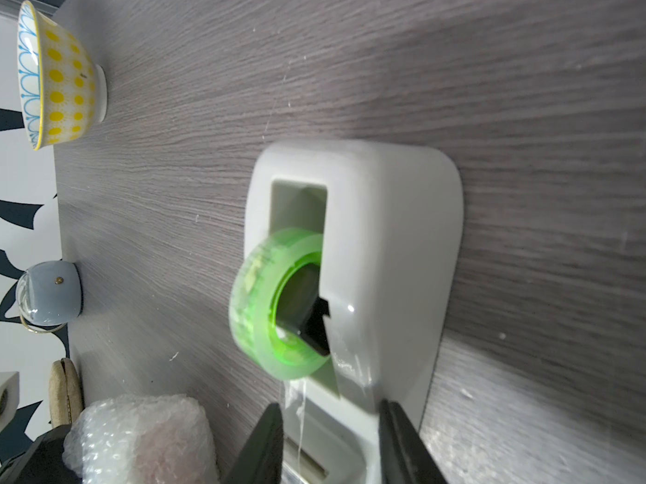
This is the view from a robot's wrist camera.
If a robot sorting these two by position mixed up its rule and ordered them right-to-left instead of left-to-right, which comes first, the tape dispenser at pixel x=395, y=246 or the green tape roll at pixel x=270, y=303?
the tape dispenser

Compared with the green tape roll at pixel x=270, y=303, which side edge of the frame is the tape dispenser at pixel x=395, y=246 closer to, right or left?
right

